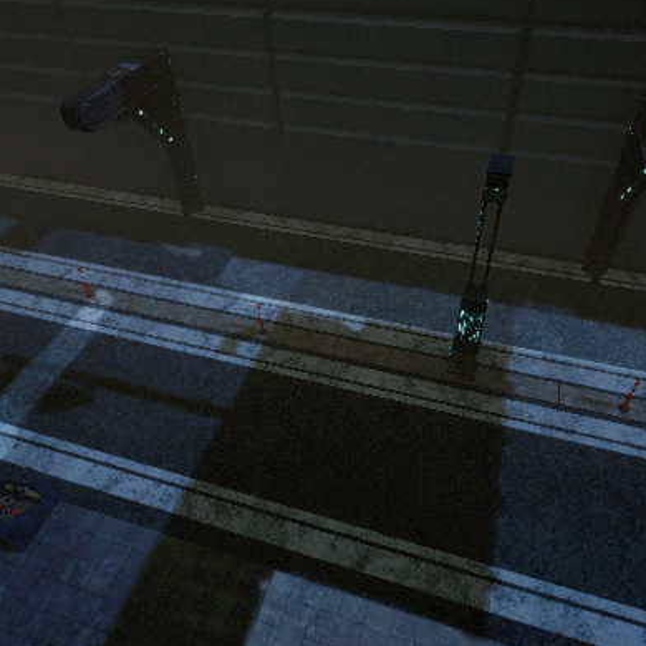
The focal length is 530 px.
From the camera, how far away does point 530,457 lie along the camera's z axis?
34.3 ft

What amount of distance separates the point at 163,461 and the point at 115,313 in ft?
15.7

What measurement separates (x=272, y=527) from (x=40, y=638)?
3.86 metres

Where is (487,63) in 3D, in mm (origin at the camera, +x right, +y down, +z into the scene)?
(3686, -5809, 11259)

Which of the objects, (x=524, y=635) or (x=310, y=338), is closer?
(x=524, y=635)

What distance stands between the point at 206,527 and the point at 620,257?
476 inches

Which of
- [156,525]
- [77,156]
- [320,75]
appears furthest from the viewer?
[77,156]

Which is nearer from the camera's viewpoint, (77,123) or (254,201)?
(77,123)

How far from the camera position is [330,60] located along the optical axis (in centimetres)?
1240

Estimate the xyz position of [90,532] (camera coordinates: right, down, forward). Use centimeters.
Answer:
(-415, 370, 1002)

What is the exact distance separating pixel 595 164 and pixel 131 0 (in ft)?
40.7

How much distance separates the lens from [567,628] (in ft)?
27.9

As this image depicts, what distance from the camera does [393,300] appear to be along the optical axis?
13.6 meters

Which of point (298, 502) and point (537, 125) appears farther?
point (537, 125)

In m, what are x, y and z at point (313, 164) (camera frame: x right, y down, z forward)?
(-0.25, -4.57, 14.88)

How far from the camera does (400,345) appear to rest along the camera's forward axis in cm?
1263

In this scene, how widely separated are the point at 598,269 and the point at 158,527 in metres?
11.7

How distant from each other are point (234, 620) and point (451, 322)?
7759 mm

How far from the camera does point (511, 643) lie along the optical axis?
8412 mm

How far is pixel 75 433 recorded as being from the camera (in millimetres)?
11477

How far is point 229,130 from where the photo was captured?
14708 millimetres

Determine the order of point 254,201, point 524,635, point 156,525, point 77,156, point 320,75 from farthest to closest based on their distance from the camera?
point 77,156 → point 254,201 → point 320,75 → point 156,525 → point 524,635

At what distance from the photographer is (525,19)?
10576 mm
